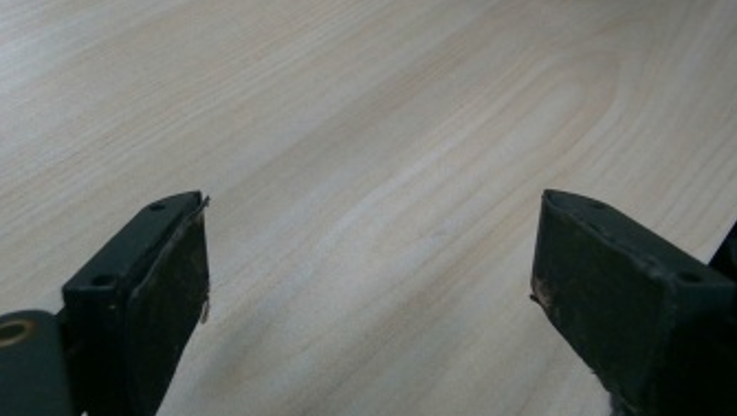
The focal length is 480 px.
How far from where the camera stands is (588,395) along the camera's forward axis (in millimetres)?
123

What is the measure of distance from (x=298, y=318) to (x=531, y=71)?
124mm

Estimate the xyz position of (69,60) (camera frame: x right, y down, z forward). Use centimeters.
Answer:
(-10.5, -5.2, 15.8)

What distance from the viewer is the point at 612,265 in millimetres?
76

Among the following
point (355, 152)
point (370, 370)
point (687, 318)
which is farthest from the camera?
point (355, 152)

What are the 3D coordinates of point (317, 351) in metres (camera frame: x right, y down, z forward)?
(-0.013, 0.035, 0.120)

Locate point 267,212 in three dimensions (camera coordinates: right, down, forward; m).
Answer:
(-0.029, 0.001, 0.137)

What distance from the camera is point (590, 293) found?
3.21 inches

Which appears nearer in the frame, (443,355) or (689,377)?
(689,377)

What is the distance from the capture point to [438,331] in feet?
0.414

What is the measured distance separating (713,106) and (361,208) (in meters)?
0.138

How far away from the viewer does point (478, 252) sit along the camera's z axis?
0.139m

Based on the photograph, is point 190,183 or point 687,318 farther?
point 190,183

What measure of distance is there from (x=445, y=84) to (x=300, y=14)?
0.064 metres

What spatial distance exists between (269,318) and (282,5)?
0.125 m

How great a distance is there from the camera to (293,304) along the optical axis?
0.409ft

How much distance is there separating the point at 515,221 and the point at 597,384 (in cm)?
4.7

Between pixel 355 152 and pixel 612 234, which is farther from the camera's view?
pixel 355 152

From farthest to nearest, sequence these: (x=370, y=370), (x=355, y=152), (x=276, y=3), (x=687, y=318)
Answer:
(x=276, y=3) → (x=355, y=152) → (x=370, y=370) → (x=687, y=318)

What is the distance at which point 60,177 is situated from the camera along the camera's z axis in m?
0.135

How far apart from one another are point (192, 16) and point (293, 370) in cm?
13.6

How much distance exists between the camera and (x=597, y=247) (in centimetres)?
7.9

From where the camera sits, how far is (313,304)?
0.125m
